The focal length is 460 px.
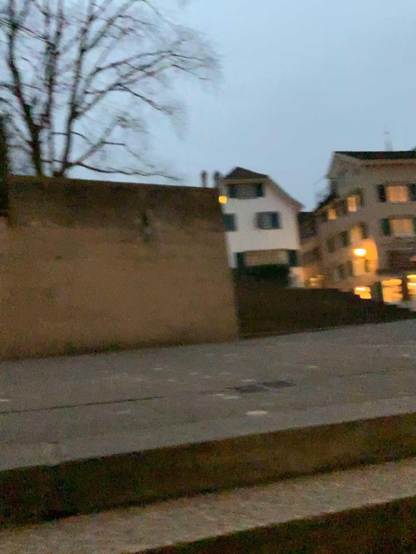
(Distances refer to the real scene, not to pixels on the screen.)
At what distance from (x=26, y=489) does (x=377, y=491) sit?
1.08m

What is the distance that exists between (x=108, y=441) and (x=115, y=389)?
1944mm

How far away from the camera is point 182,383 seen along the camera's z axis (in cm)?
364

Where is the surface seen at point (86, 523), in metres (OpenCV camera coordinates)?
(-0.34, 0.72, 1.32)

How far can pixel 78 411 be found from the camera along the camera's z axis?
273 cm

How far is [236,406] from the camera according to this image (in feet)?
7.25

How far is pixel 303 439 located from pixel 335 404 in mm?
336

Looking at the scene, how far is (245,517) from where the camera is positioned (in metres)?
1.34

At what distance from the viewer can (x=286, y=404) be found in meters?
2.09

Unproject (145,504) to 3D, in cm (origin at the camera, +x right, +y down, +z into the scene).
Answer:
(-20, 74, 147)

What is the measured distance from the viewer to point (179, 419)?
75.9 inches

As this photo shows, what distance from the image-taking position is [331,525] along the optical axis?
138 cm

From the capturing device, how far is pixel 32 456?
1.49 m

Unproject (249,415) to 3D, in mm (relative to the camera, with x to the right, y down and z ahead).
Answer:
(170, 583, 1865)

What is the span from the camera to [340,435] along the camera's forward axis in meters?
1.73
